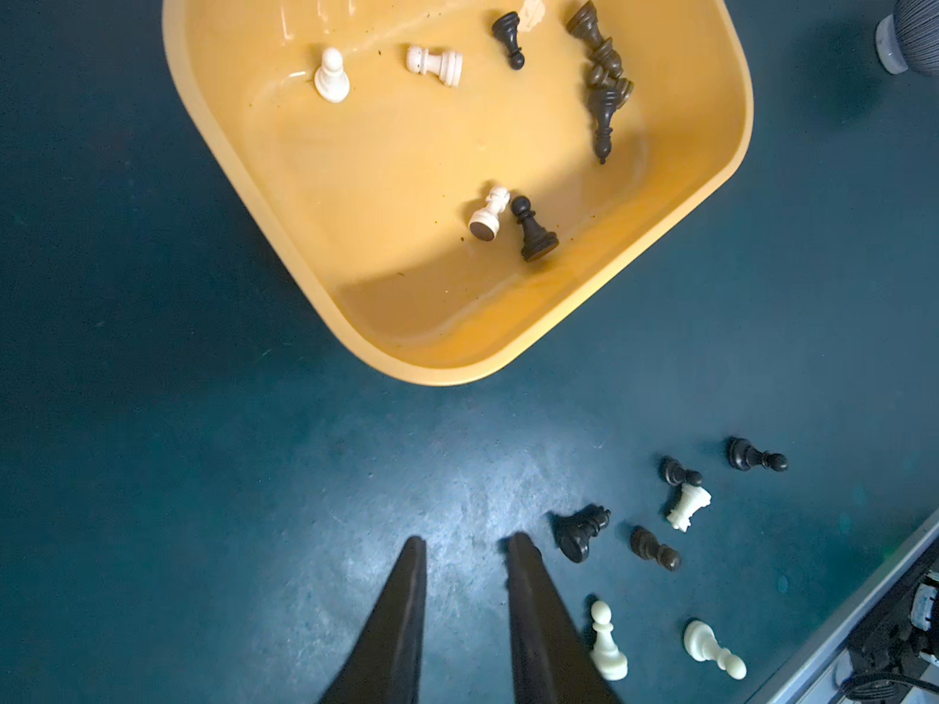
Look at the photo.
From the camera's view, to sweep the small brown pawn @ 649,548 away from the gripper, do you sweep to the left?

no

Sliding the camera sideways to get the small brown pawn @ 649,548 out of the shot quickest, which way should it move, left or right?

left

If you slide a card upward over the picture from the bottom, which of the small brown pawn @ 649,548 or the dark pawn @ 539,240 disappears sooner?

the small brown pawn

